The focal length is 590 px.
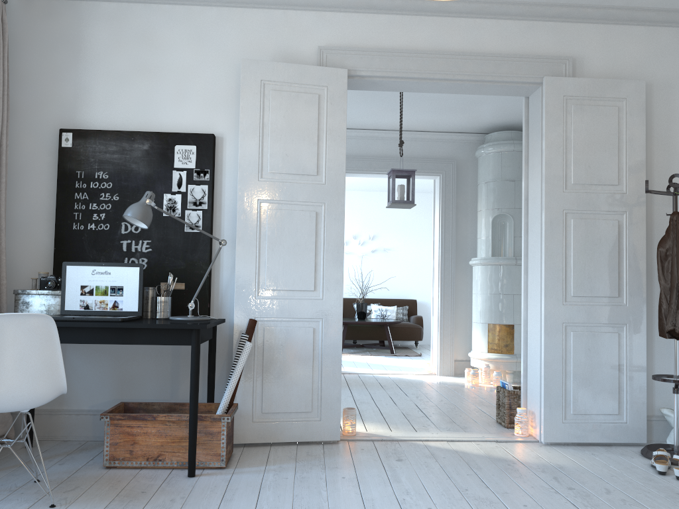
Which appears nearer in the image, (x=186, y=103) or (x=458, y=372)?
(x=186, y=103)

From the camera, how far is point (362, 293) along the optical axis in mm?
9474

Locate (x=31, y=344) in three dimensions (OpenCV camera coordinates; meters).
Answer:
(-1.26, 0.32, 2.41)

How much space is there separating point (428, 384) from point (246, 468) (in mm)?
3305

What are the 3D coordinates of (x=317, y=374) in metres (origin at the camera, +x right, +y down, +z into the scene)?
(-0.14, 0.67, 3.61)

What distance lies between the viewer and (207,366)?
347 centimetres

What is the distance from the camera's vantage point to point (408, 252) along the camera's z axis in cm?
1084

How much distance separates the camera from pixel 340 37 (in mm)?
3806

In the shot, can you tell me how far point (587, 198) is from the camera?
376cm

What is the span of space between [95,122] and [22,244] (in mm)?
886

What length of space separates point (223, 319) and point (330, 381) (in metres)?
0.75

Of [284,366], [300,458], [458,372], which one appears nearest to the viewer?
[300,458]

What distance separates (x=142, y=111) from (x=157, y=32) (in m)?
0.52

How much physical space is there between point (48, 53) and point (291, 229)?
190 centimetres

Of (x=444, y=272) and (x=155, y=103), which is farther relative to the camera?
(x=444, y=272)

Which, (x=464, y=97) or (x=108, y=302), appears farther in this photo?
(x=464, y=97)

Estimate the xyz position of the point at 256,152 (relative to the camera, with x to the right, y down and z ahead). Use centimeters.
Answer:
(-51, -69, 358)

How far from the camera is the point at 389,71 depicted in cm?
377

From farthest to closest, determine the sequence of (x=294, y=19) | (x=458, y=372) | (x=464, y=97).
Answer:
(x=458, y=372) → (x=464, y=97) → (x=294, y=19)

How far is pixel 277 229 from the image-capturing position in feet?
11.8

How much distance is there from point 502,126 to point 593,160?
290 cm

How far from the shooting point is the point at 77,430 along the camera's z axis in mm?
3592

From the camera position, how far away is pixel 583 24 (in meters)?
3.90
